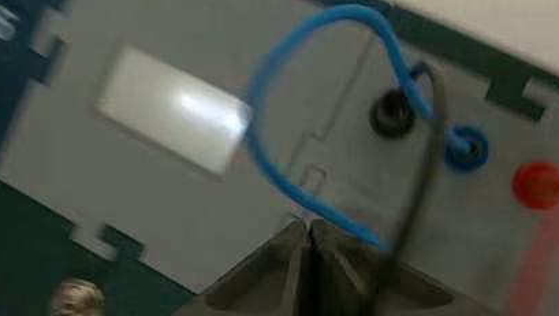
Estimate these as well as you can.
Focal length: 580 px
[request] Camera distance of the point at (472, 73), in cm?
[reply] approximately 16.9 cm
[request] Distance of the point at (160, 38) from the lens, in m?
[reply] approximately 0.190 m
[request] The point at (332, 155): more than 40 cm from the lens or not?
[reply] nope
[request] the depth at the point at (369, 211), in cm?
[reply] approximately 17.6 cm
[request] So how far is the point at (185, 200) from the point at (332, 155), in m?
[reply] approximately 0.050 m
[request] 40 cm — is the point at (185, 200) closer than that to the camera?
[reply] yep
